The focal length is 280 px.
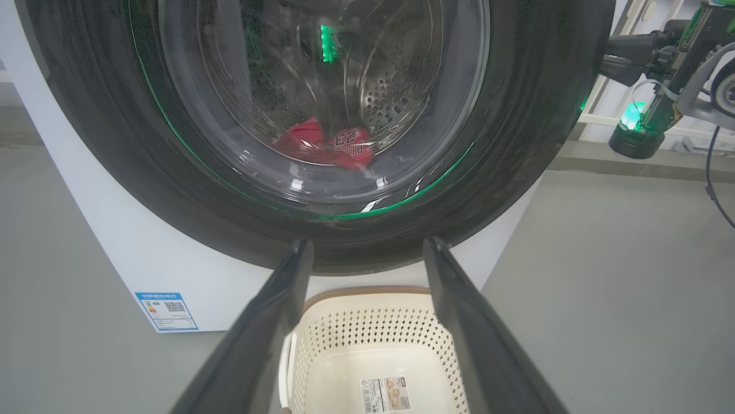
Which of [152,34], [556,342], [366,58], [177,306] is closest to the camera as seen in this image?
[152,34]

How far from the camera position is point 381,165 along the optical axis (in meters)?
0.401

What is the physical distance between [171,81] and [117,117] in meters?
0.061

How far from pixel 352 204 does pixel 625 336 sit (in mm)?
750

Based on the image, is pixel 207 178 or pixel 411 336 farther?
pixel 411 336

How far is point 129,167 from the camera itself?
0.276m

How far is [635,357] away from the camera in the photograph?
0.601m

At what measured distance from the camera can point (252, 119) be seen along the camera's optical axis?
0.372 metres

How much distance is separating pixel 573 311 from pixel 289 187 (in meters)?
0.747

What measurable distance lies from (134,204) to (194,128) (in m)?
0.137

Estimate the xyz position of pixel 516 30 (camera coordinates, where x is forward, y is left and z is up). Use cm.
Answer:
(25.2, -13.7, 17.9)

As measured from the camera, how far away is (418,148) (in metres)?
0.373

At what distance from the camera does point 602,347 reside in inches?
24.16

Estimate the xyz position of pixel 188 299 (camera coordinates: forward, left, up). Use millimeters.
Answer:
(459, 303, -129)

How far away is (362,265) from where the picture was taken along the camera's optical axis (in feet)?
1.300

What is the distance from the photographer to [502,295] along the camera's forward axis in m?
0.706

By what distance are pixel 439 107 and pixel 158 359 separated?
632 mm

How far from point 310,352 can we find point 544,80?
1.726ft

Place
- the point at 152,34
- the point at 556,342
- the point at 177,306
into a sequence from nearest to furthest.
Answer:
the point at 152,34, the point at 177,306, the point at 556,342

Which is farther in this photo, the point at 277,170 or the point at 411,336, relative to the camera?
the point at 411,336

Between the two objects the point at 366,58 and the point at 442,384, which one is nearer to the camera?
the point at 366,58

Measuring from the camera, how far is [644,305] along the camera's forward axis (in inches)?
28.63

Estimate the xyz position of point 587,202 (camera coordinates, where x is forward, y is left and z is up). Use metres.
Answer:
(1.158, -0.920, 0.083)
